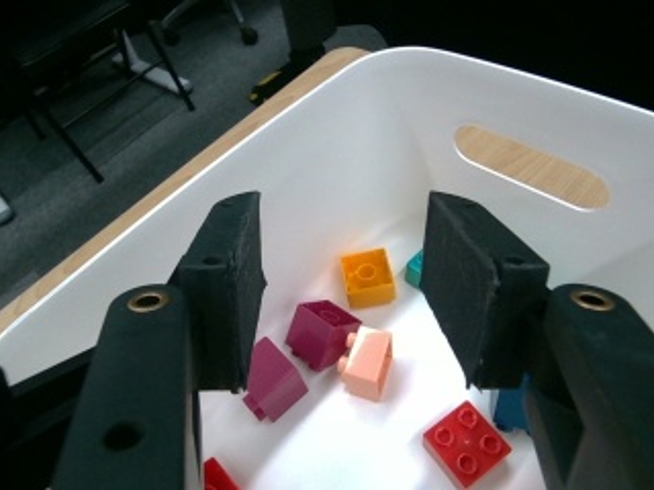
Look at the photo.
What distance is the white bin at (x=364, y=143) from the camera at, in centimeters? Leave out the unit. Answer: 26.4
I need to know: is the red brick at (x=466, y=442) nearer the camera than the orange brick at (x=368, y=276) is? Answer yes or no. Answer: Yes.
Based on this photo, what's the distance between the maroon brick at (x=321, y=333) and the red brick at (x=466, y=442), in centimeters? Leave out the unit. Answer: 9.7
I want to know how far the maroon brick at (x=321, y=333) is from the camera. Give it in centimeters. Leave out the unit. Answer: 26.7
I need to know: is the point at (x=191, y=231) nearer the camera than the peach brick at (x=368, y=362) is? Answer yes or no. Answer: Yes.
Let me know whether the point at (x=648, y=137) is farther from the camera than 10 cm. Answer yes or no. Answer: Yes.
